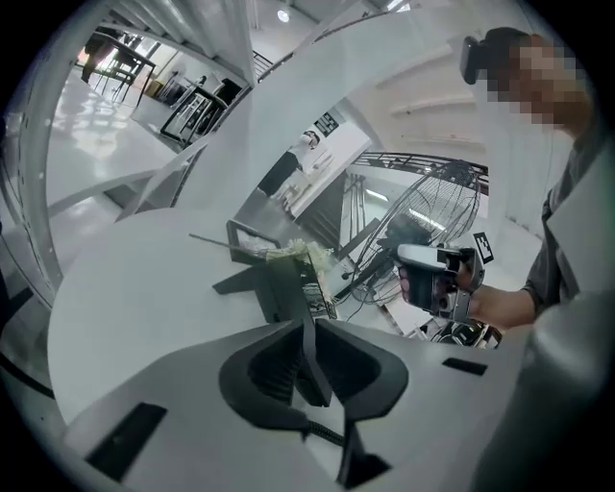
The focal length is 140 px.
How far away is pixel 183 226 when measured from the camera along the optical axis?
0.191 meters

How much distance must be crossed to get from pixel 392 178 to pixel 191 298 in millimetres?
4097

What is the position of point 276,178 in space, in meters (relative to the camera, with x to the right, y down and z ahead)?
(-0.552, -1.209, 2.404)

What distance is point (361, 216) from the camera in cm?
347.4

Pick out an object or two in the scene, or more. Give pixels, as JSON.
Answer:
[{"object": "phone", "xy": [282, 287]}]

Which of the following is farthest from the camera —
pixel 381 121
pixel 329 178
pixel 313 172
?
pixel 381 121

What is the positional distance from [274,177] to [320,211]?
1.169 meters

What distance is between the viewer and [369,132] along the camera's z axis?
4119 millimetres

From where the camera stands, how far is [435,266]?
159 millimetres

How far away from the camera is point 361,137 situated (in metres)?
2.213

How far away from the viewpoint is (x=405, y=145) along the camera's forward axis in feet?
12.398

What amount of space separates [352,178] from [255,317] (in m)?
4.734

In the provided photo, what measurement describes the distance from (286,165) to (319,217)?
119.8 cm

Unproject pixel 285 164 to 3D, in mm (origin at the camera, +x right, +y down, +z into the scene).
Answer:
(-371, -1407, 2294)

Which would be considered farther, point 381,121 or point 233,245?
point 381,121

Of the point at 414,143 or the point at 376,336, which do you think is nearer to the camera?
the point at 376,336

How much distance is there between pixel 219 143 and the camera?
0.342 meters

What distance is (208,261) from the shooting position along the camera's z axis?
19.0cm
